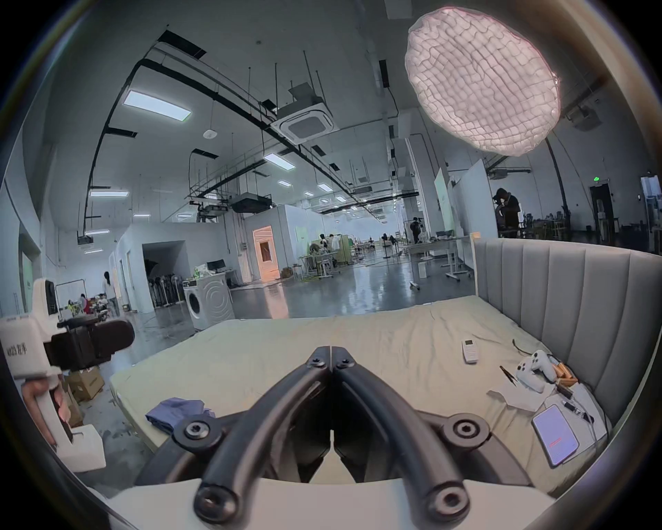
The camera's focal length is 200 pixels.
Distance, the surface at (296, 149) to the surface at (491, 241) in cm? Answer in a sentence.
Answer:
As the crow flies, the surface at (296, 149) to the surface at (491, 241) is 498.0 centimetres.
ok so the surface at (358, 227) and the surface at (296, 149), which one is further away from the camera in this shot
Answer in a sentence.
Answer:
Out of the surface at (358, 227) and the surface at (296, 149), the one further from the camera is the surface at (358, 227).
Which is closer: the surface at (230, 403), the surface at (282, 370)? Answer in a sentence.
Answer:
Of the two, the surface at (230, 403) and the surface at (282, 370), the one nearest the camera is the surface at (230, 403).
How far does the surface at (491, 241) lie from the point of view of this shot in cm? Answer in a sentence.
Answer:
The surface at (491, 241) has a depth from the camera of 75.5 centimetres.
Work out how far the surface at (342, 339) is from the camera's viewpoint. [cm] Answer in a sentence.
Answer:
The camera sees the surface at (342, 339) at a depth of 90.5 centimetres.
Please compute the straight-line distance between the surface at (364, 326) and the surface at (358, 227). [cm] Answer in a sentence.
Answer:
The surface at (364, 326) and the surface at (358, 227) are 665.7 centimetres apart.
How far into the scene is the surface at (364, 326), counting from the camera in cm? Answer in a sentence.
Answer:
The camera is separated from the surface at (364, 326) by 100.8 centimetres.
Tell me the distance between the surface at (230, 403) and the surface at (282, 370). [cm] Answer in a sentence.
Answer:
From the surface at (230, 403) to the surface at (282, 370) it is 25.6 centimetres.
